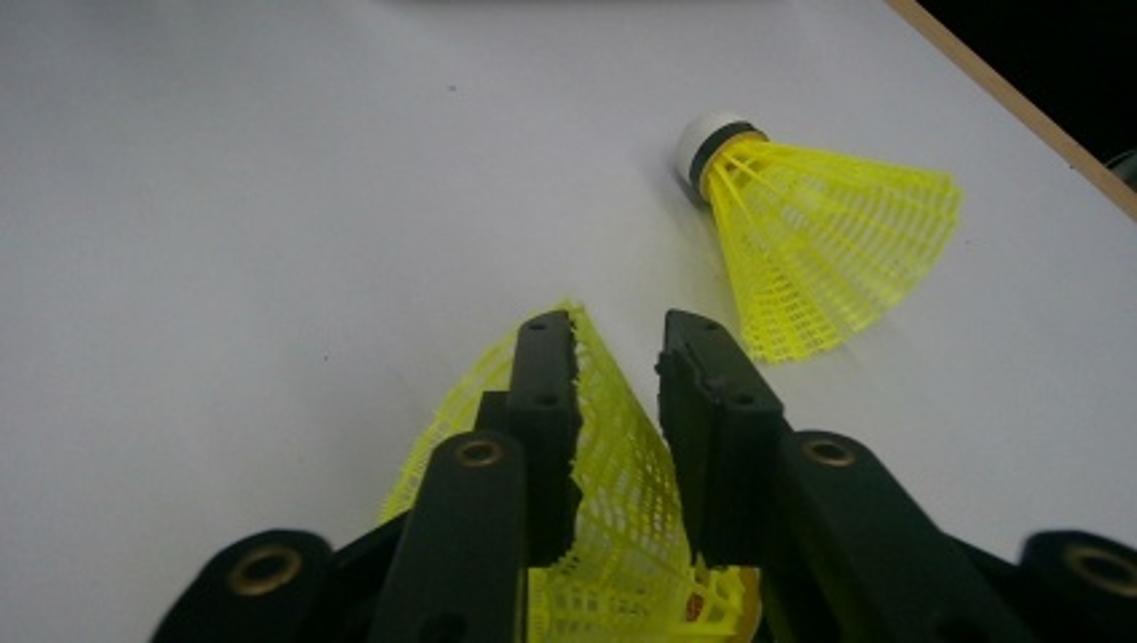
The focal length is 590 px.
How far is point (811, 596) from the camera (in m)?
0.063
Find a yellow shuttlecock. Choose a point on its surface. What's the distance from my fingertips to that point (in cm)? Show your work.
Where the fingertips would meet: at (613, 355), depth ≈ 11.2 cm
Yellow shuttlecock: at (811, 288), depth ≈ 17.9 cm
Ahead = object depth - fingertip depth = 17.9 - 11.2 = 6.7 cm
Right of the fingertips ≈ 6.6 cm
Down from the fingertips ≈ -1.7 cm
Straight-line distance = √(ahead² + right² + down²) = √(6.7² + 6.6² + (-1.7)²) = 9.6 cm
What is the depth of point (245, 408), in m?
0.121
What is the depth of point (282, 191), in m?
0.151
